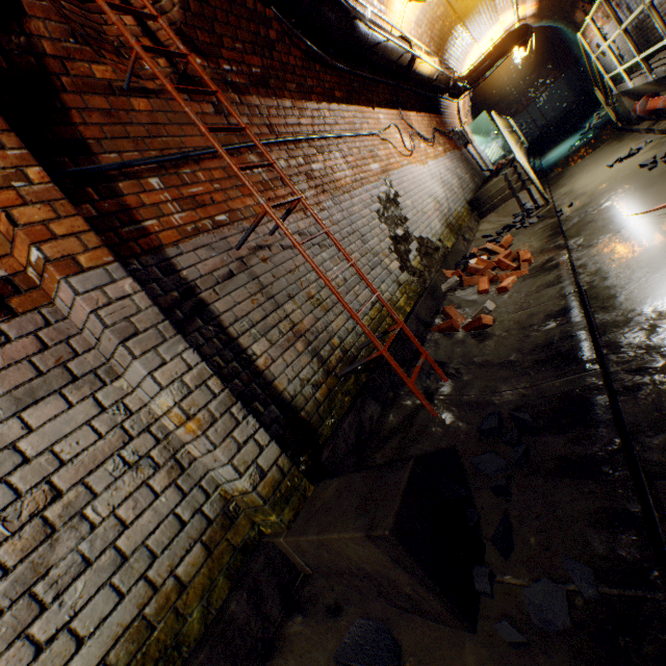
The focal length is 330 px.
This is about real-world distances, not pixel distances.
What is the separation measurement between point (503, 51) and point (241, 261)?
12.5 metres

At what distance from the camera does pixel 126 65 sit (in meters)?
2.36

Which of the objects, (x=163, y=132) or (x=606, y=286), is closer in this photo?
(x=163, y=132)

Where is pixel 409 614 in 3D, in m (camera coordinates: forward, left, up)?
(1.38, -0.32, -1.17)

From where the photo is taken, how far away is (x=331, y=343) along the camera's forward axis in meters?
2.76

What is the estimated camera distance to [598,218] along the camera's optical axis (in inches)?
170

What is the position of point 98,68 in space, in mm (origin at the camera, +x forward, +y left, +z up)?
(2139, 1507, 1701)

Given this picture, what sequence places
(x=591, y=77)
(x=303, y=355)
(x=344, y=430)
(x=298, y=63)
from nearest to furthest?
(x=344, y=430), (x=303, y=355), (x=298, y=63), (x=591, y=77)

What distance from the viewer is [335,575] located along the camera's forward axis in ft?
5.06

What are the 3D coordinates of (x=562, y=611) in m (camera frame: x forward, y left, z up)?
(1.13, -0.78, -0.94)

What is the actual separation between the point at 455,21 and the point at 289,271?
1038 cm

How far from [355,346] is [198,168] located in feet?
6.23

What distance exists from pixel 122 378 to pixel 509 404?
7.49 feet

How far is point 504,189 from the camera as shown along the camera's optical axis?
7621 millimetres

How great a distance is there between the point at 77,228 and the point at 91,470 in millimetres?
1113

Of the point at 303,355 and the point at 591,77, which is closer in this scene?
the point at 303,355

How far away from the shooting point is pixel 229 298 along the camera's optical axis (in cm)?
228

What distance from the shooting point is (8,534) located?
1196mm

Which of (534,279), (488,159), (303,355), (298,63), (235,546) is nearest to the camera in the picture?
(235,546)

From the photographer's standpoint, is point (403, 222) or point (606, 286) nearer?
point (606, 286)

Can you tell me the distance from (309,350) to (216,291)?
0.80m

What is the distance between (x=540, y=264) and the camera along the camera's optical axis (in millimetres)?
3951

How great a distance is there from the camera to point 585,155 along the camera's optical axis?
831 cm
